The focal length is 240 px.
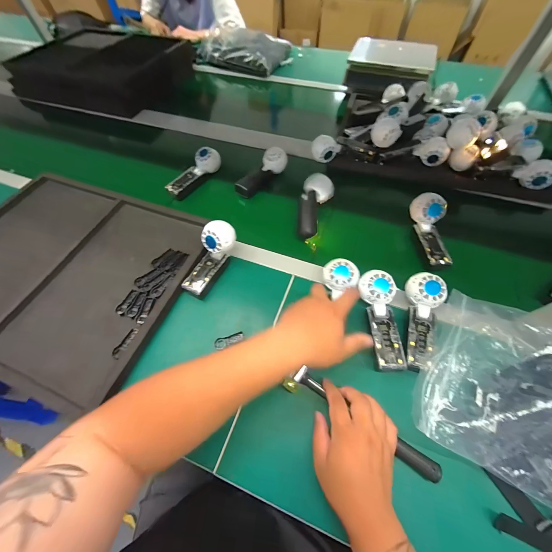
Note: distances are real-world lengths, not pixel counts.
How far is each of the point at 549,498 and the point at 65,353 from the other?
0.758 m

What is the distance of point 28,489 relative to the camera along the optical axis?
19.2cm

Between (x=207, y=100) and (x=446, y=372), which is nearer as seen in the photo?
(x=446, y=372)

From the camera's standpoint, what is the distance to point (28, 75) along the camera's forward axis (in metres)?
0.963

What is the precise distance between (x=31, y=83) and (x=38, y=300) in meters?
1.101

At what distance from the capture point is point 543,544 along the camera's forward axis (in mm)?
295

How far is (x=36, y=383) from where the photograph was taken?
411 millimetres

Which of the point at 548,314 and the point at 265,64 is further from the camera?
the point at 265,64

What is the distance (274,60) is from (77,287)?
109.1cm

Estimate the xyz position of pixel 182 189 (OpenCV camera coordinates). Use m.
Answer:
(-0.244, -0.226, 0.631)

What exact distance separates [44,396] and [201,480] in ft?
0.992

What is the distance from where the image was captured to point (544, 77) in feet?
3.078

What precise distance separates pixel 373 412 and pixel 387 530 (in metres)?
0.115

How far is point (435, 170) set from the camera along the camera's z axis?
0.646 m

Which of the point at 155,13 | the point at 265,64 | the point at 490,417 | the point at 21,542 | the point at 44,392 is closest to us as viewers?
the point at 21,542

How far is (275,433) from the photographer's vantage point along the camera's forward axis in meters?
0.370

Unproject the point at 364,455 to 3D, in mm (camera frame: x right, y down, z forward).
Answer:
(108, 220, 296)

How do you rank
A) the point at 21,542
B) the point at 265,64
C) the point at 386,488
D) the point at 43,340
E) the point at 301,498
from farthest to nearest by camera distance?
the point at 265,64 > the point at 43,340 > the point at 301,498 > the point at 386,488 > the point at 21,542

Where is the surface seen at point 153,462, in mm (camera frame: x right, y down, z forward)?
(-135, 206, 266)

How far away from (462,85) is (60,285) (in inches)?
58.99

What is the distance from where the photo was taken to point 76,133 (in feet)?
4.133

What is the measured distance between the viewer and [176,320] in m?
0.462

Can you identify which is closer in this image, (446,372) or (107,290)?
(446,372)
